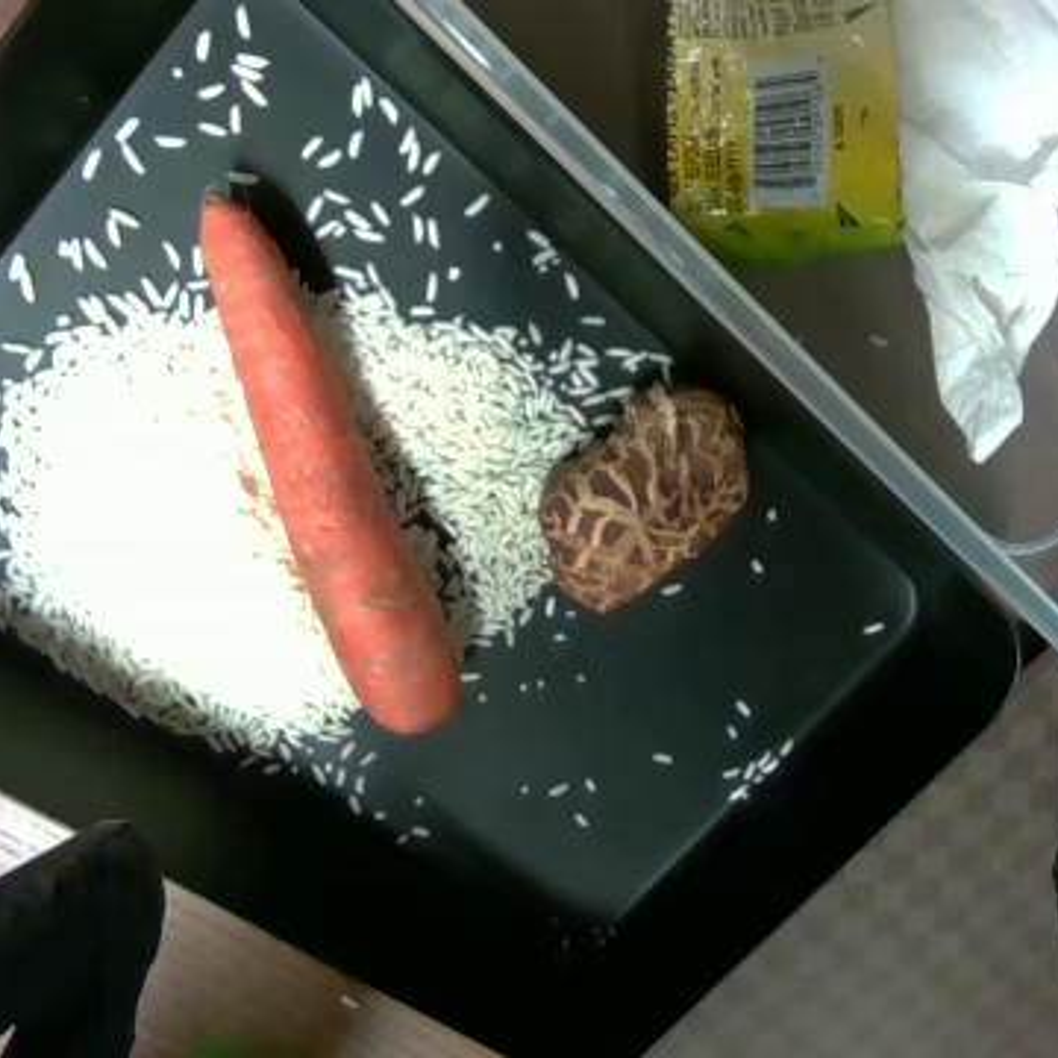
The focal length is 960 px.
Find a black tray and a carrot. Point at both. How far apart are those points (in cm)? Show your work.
Black tray: at (551, 930), depth ≈ 30.8 cm
Carrot: at (374, 598), depth ≈ 22.8 cm
Gap in the image plane ≈ 11.9 cm
Depth gap = 30.8 - 22.8 = 8.0 cm
Straight-line distance = sqrt(gap in the image plane^2 + depth gap^2) = sqrt(11.9^2 + 8.0^2) = 14.3 cm
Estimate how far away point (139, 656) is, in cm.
25.3
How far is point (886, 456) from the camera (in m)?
0.171
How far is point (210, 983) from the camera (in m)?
0.294
